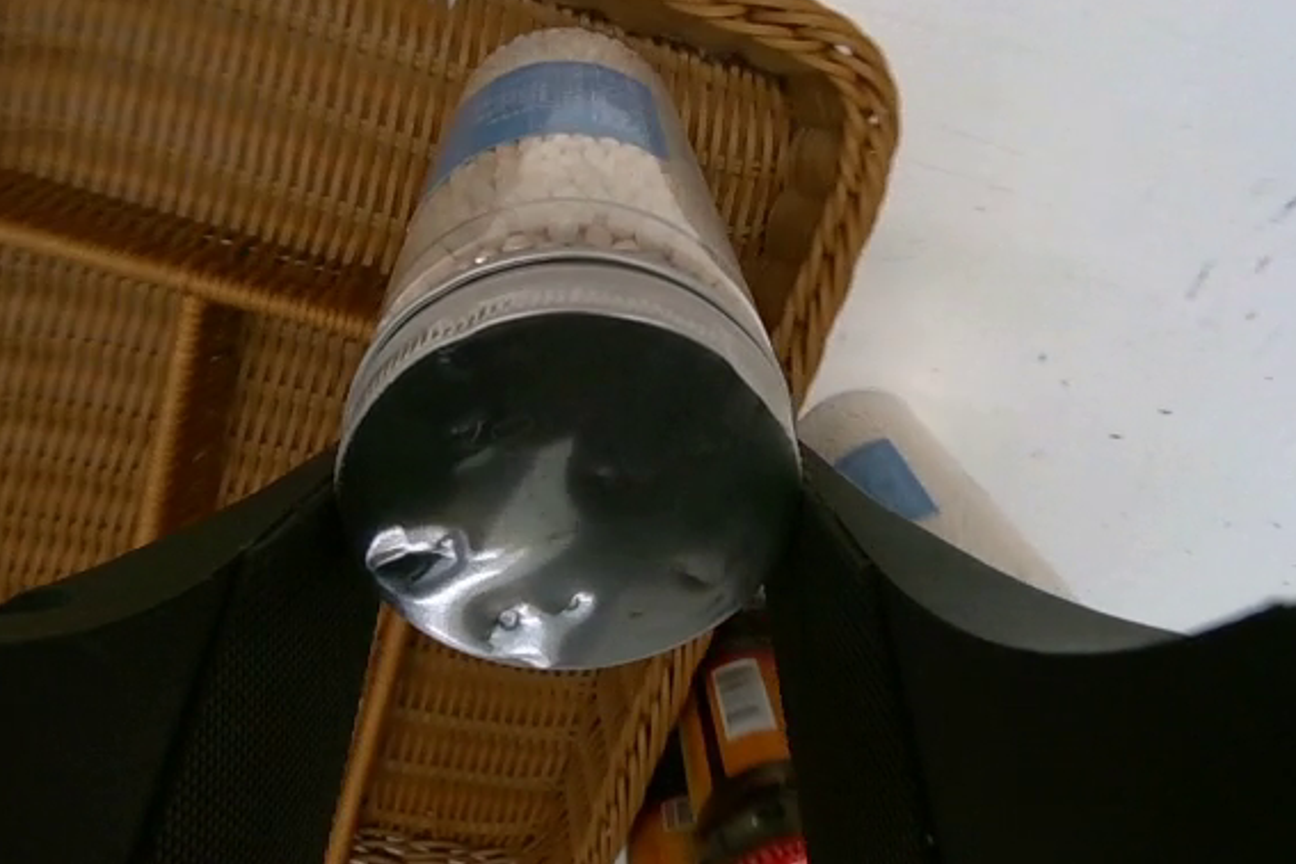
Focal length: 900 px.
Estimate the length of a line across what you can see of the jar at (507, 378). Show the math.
True size ≈ 5.8 cm
Edges: (340, 446), (741, 283)
Size in pixels = sqrt((741 - 340)^2 + (446 - 283)^2) = 433 px
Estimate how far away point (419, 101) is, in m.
0.296
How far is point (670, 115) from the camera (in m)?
0.207
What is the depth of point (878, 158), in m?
0.257
